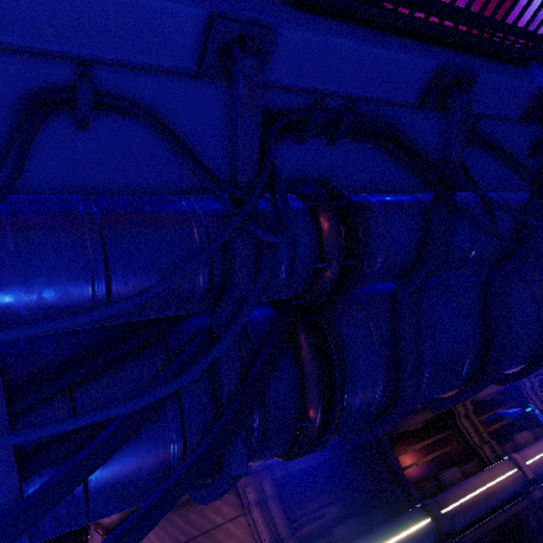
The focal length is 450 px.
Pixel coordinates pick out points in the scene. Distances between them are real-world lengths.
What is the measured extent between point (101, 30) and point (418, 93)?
2.46m

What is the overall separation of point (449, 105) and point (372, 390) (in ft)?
8.67

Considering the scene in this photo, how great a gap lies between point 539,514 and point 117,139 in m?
20.0

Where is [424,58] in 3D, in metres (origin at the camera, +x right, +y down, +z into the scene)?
(1.15, -1.59, 3.50)

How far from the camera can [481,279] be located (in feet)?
18.6

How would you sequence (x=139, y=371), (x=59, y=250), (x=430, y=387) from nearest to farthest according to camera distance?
(x=59, y=250), (x=139, y=371), (x=430, y=387)

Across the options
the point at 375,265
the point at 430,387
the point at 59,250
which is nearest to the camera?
the point at 59,250

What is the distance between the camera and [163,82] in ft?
9.49

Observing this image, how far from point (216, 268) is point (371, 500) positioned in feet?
48.4

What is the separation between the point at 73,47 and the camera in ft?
8.11

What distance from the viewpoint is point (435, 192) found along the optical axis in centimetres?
380

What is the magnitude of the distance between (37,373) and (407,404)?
3311 millimetres

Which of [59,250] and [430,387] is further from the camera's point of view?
[430,387]

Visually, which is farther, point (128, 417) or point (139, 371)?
point (139, 371)

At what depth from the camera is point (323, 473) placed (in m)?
14.9

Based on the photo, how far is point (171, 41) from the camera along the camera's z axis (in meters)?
2.65

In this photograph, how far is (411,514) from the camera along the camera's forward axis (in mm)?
13817

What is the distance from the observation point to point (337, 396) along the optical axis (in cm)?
400

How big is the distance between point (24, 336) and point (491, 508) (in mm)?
18046

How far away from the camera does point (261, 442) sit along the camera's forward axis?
3781 mm

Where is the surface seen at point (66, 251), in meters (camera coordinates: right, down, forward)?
(-1.15, -0.10, 2.58)

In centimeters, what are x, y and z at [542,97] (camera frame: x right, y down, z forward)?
(263, -166, 445)

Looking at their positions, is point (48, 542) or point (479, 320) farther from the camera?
point (48, 542)
